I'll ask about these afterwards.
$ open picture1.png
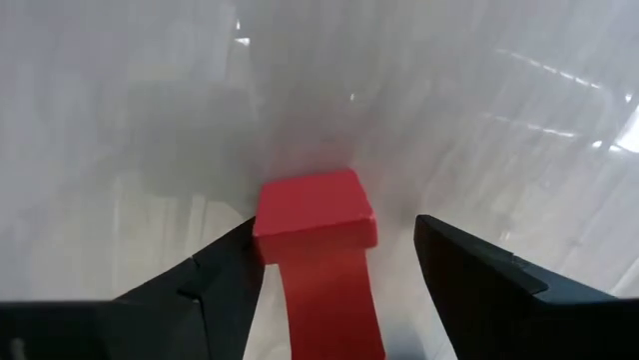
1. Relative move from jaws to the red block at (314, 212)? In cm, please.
1.1 cm left, 1.9 cm up and 2.3 cm back from the fingertips.
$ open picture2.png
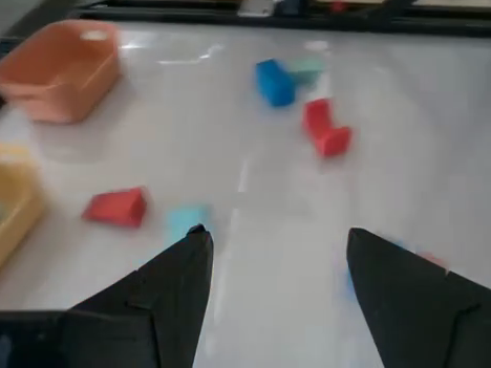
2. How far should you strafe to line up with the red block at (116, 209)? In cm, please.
Close to 13.1 cm left.
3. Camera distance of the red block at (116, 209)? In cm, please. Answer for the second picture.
Looks like 30.5 cm.
